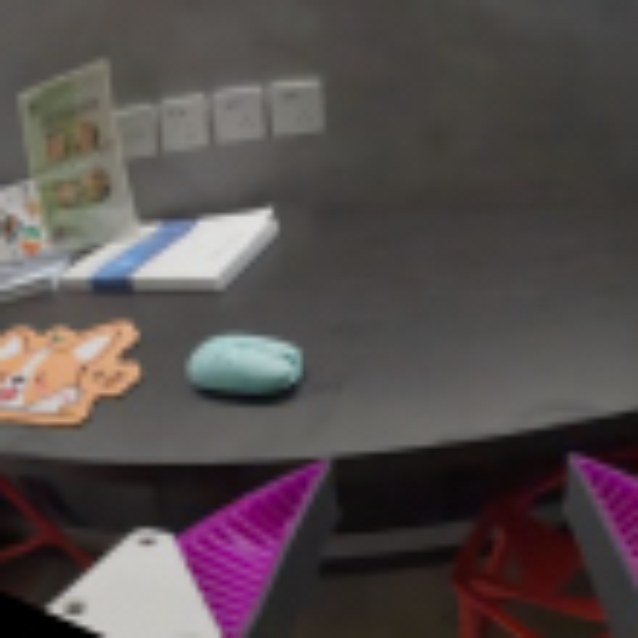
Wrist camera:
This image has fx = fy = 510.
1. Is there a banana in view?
No, there's no banana.
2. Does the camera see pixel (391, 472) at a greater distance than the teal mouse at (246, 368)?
no
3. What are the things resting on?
They are on a dark table with a curved edge, next to a grey wall.
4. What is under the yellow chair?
There's no yellow chair in view; the chairs here are red.
